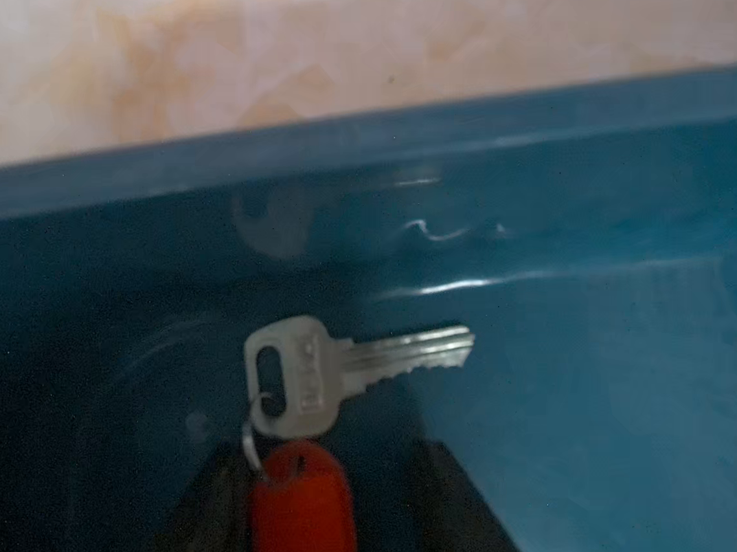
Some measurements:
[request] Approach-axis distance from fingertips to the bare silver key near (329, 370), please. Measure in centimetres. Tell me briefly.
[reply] 1.2 centimeters more.
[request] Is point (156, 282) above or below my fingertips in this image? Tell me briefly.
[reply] Point (156, 282) appears above the fingertips in the image.
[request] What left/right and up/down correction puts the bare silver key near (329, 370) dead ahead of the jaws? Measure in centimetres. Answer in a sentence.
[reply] Move 0.1 centimeters to the right and 1.4 centimeters up.
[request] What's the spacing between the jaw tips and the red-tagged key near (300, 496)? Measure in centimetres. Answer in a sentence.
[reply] It's 1.0 centimeters.
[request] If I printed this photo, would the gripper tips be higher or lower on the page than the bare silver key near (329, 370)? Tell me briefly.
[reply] In the photo, the gripper tips appear lower than the bare silver key near (329, 370).
